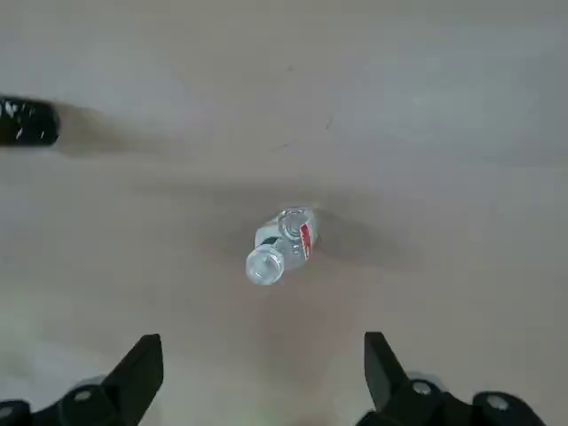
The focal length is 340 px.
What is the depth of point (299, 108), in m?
0.52
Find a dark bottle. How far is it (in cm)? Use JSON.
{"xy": [28, 120], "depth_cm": 57.3}
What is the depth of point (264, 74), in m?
0.52
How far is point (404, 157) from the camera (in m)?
0.50
